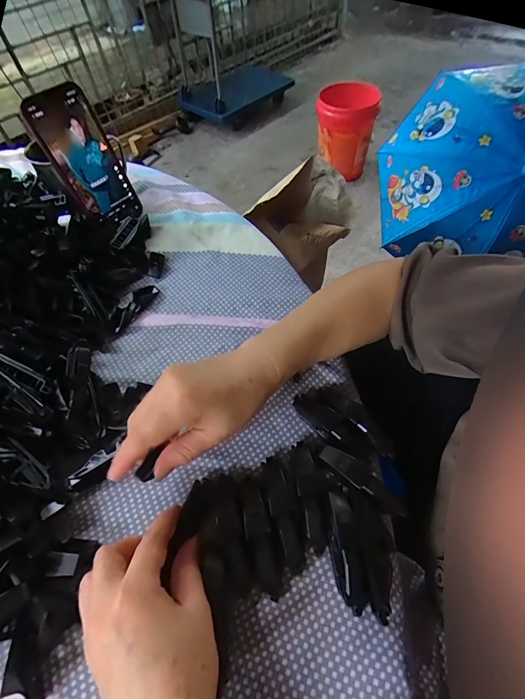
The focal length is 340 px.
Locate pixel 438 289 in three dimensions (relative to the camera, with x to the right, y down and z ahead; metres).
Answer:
(0.148, -0.051, 0.289)

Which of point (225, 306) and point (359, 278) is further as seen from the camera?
point (225, 306)

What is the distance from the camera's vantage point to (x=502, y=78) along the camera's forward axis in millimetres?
1206

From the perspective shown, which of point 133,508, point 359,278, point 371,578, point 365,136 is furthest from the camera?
point 365,136

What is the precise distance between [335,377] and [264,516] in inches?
5.62

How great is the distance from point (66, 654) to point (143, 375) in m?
0.212

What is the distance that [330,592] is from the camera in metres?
0.239

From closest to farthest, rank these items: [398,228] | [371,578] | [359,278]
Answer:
[371,578]
[359,278]
[398,228]

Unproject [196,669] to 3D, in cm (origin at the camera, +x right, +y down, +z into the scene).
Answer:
(-3.5, 16.7, 18.0)

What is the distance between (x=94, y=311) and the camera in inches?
14.95

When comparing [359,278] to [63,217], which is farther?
[63,217]

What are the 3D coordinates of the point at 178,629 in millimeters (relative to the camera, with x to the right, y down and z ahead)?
(-45, 151, 186)

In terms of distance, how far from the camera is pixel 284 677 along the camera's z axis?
8.40 inches

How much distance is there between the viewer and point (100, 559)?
22.2cm

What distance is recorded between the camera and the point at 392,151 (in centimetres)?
123.4

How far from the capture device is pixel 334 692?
20.6cm

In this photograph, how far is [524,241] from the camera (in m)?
1.208

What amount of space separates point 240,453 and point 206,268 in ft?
0.773

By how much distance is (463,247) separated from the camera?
126.1 centimetres

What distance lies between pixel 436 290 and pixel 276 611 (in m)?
0.271

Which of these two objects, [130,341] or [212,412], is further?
[130,341]

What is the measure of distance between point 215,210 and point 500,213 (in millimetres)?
1129

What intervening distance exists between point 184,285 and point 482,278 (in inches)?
12.10
